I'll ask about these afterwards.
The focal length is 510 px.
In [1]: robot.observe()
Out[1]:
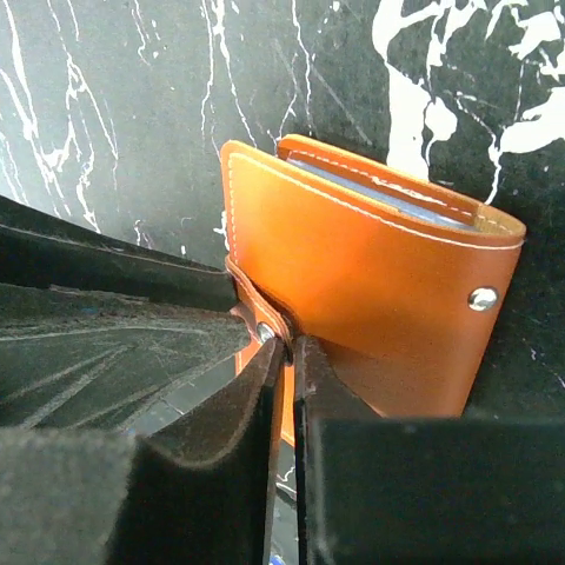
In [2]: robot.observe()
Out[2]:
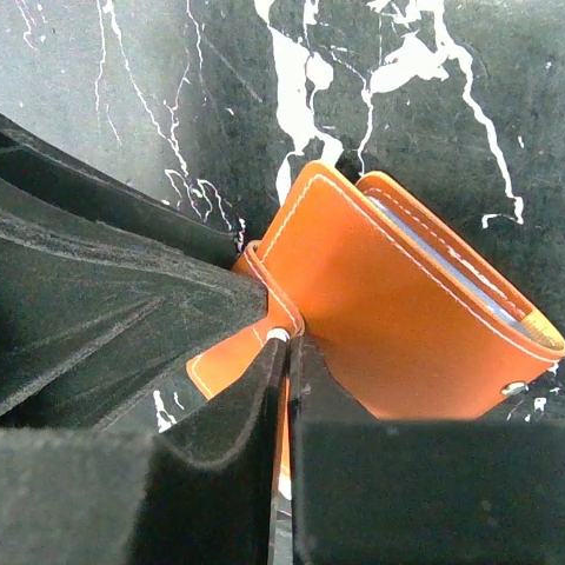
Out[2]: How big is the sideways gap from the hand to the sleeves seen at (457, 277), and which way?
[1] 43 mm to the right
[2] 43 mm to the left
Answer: [1] 43 mm to the right
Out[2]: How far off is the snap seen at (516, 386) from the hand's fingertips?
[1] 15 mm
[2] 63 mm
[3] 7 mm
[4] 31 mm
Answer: [2] 63 mm
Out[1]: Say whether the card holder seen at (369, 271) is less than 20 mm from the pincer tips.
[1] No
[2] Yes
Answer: [1] No
